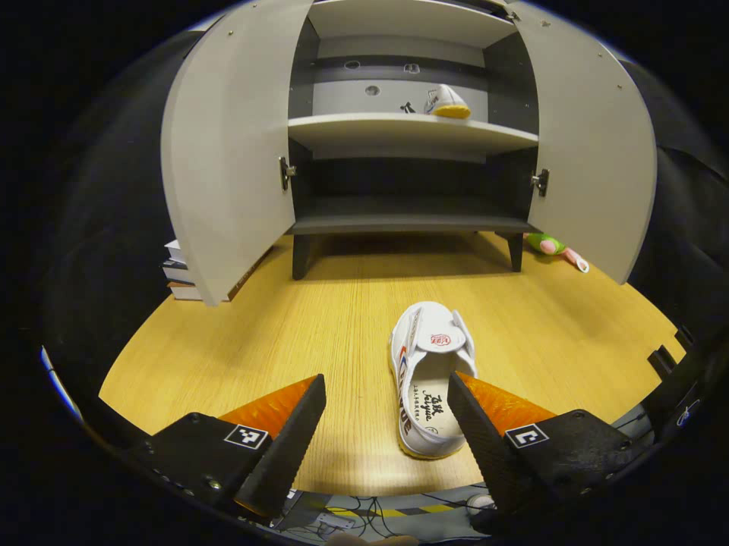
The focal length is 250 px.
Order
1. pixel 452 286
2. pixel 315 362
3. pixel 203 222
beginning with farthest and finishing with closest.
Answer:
pixel 452 286 → pixel 315 362 → pixel 203 222

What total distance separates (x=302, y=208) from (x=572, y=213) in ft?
1.632

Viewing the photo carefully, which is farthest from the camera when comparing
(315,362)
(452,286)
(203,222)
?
(452,286)

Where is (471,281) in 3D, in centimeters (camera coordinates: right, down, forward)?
(20.2, 1.9, 42.5)

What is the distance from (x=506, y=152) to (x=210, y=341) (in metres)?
0.723

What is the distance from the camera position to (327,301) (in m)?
0.402

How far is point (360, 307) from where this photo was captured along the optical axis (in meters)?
0.384

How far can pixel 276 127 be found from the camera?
0.274 metres

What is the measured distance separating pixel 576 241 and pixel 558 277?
225 mm

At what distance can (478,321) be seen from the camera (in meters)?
0.329

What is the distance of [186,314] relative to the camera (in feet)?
1.249

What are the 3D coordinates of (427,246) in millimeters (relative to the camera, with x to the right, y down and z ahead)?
(150, -72, 567)

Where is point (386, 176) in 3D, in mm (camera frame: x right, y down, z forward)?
(50, -274, 559)

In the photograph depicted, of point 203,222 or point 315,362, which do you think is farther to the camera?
point 315,362

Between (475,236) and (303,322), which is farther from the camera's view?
(475,236)

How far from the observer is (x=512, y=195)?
431 millimetres

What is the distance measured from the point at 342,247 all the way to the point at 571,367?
0.541 meters

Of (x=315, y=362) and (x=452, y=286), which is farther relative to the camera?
(x=452, y=286)

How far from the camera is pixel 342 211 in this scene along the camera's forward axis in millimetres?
455

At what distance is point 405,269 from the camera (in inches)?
18.77

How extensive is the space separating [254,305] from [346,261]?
222 mm

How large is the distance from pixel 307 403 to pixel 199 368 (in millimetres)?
284

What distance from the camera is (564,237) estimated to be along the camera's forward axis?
0.909 feet
